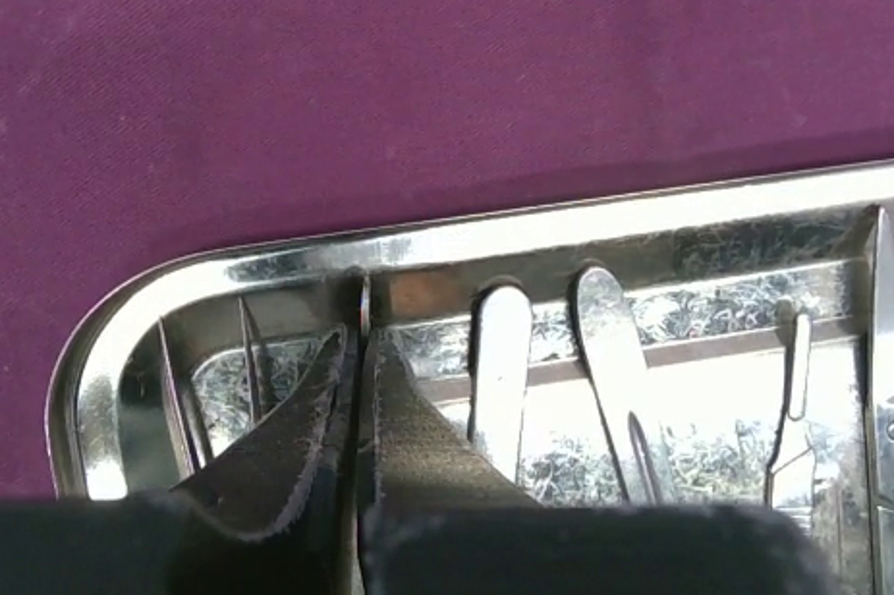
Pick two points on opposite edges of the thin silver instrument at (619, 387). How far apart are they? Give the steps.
True span ≈ 1.1 cm
Endpoints: (595, 394), (647, 379)
Apparent span = √((647 − 595)² + (394 − 379)²) = 54 px
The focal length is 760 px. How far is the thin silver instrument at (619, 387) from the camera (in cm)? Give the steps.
Depth = focal length × true span ÷ apparent span = 760 × 1.1 ÷ 54 = 15.5 cm
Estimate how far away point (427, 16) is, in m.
0.142
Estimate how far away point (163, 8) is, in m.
0.138
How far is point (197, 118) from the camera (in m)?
0.141
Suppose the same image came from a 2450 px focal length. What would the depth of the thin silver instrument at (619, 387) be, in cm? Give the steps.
Depth = focal length × true span ÷ apparent span = 2450 × 1.1 ÷ 54 = 49.9 cm
